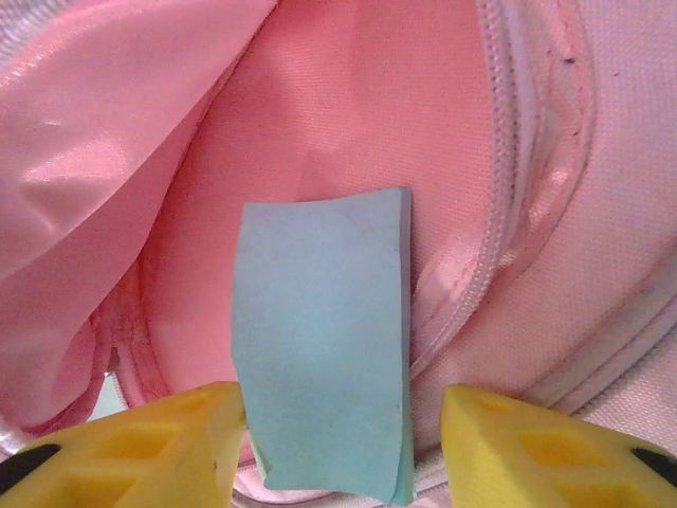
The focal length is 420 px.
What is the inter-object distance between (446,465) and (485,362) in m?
0.025

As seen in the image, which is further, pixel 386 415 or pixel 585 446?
pixel 386 415

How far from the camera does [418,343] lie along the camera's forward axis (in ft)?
0.291

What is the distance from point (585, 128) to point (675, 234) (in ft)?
0.074

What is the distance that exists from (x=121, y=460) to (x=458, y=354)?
64 millimetres

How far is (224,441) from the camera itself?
0.081m

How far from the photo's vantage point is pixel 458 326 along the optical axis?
8.3 centimetres

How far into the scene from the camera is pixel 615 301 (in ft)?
0.241

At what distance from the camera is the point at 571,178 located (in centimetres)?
7.4

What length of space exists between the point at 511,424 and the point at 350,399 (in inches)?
1.34

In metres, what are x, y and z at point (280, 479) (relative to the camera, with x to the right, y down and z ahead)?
(-0.013, 0.053, 0.097)

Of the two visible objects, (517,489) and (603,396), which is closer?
(517,489)

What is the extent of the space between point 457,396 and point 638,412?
1.28 inches

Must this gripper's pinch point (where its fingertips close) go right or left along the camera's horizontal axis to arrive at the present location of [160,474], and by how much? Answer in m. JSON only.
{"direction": "left", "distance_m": 0.026}

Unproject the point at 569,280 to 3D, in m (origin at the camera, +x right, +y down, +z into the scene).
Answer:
(0.043, 0.005, 0.077)

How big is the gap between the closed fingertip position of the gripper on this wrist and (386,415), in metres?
0.011

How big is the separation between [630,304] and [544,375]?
0.068ft

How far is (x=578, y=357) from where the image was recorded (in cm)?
7.8

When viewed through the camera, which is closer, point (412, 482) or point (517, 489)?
point (517, 489)

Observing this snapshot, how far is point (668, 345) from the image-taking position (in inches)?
2.83

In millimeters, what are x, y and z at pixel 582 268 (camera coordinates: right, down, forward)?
(45, 3, 75)

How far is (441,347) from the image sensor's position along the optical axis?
0.284 ft

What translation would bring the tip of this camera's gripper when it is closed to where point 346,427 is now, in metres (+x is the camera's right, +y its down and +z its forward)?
(0.001, 0.005, -0.002)

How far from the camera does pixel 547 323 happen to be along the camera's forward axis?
8.0 cm
